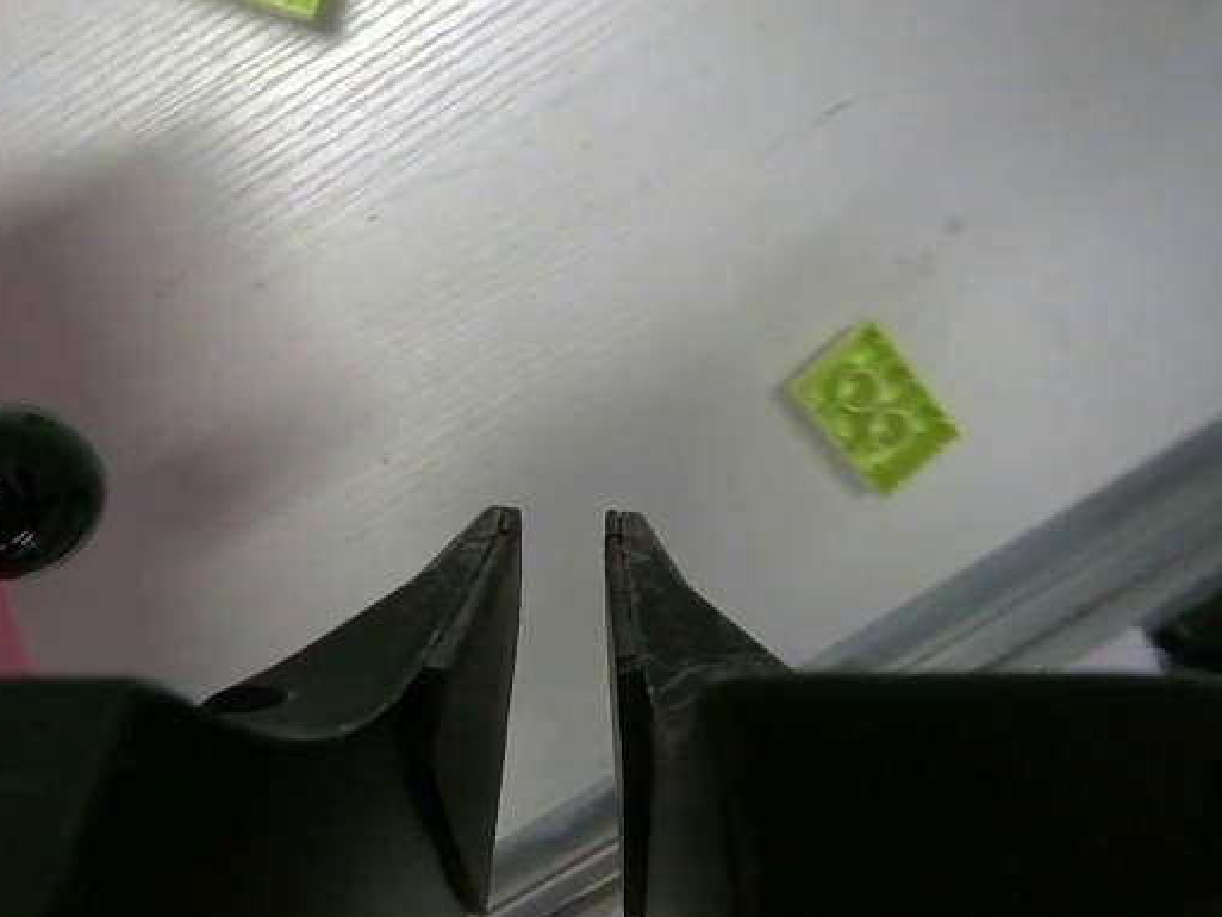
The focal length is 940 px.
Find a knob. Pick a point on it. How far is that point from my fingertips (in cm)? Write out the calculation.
Where the fingertips would meet: pixel (560, 531), depth: about 14.9 cm
Knob: pixel (5, 491), depth: about 15.3 cm
Forward = object depth - fingertip depth = 15.3 - 14.9 = 0.4 cm
Right of the fingertips: about -9.2 cm
Down from the fingertips: about -0.6 cm
Straight-line distance = sqrt(forward^2 + right^2 + down^2) = sqrt(0.4^2 + (-9.2)^2 + (-0.6)^2) = 9.2 cm
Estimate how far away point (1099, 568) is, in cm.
32.7
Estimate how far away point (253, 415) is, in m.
0.28
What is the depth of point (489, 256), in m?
0.28
